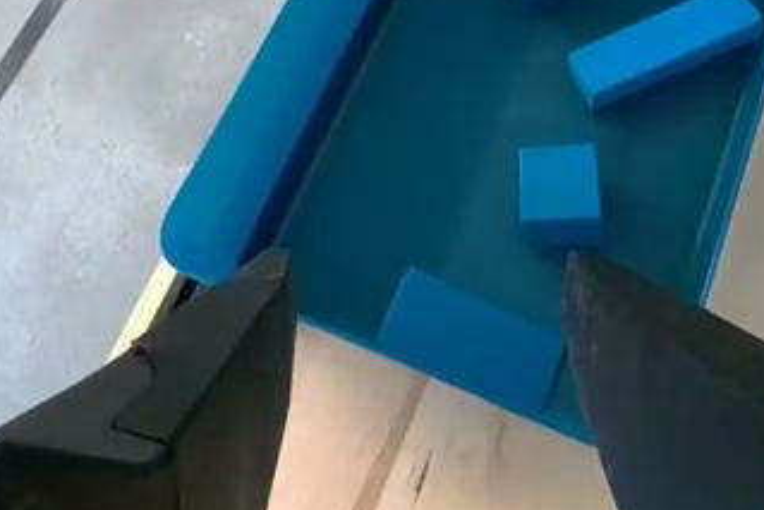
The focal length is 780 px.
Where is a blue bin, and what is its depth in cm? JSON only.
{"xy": [403, 87], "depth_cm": 36.4}
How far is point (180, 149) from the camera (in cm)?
145.3
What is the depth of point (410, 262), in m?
0.324
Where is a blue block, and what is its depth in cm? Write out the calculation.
Pixel: (712, 25)
Edges: (578, 83), (754, 5)
Apparent size = √((754 - 578)² + (83 - 5)²) = 193 px
Real size ≈ 7.6 cm
Distance = focal length · real size / apparent size = 780 · 7.6 / 193 = 30.7 cm
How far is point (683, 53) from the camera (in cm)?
31.3
